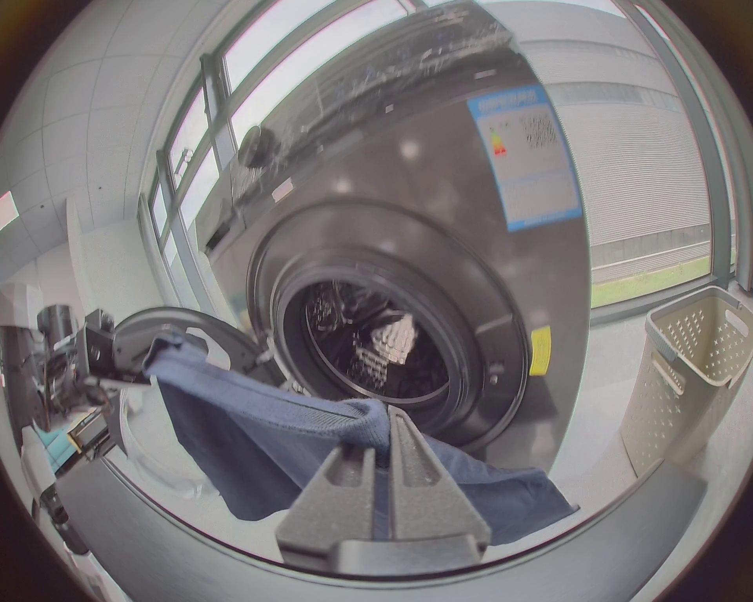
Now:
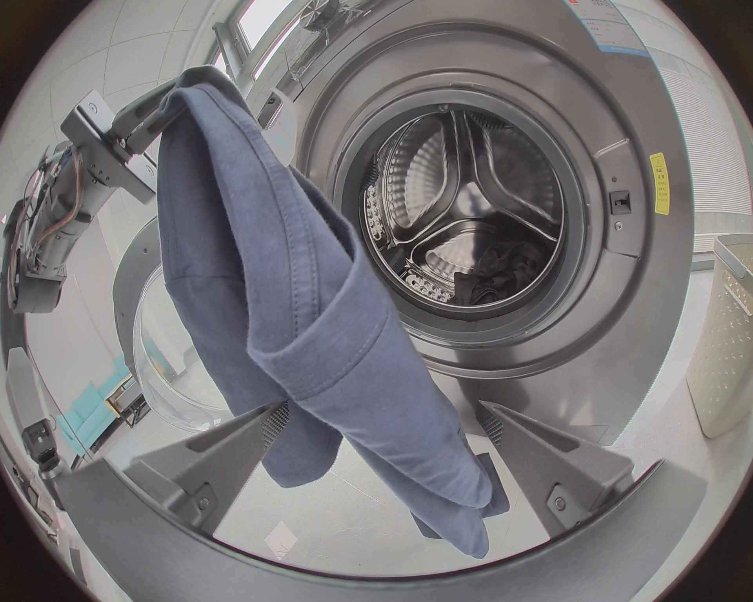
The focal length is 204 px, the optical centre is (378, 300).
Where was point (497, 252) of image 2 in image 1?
[419, 352]
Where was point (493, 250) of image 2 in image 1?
[417, 349]
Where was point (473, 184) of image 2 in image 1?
hidden
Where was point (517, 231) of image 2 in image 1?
hidden
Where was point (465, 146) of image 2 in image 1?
hidden
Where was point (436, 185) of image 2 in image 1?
hidden
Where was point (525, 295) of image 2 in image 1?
[436, 398]
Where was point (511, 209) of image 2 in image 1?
hidden
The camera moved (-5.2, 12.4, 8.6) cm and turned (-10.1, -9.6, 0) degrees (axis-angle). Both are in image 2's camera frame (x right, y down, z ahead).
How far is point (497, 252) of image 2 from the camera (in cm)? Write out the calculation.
In image 1: (419, 352)
Lens distortion: too large to triangulate
Depth ≈ 33.9 cm
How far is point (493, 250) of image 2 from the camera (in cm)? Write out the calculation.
In image 1: (417, 349)
Lens distortion: too large to triangulate
Depth ≈ 34.5 cm
